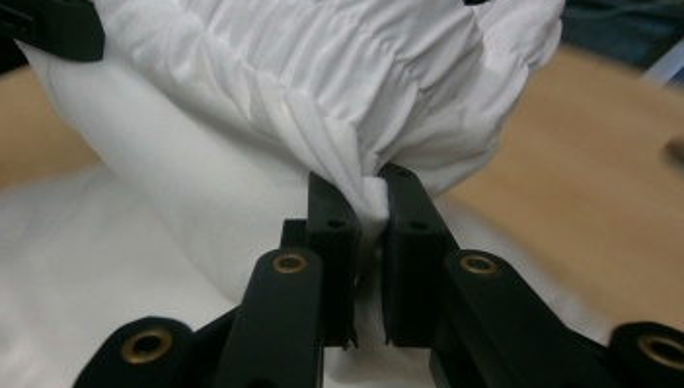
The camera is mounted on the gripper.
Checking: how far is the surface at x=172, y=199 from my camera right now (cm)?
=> approx. 13.1 centimeters
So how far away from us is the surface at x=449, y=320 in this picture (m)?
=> approx. 0.072 meters
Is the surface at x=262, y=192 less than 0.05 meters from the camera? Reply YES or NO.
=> NO
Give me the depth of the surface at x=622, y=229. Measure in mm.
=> approx. 289 millimeters
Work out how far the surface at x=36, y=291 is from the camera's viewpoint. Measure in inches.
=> approx. 10.5 inches
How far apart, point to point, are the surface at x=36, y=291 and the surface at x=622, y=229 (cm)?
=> approx. 38.7 centimeters
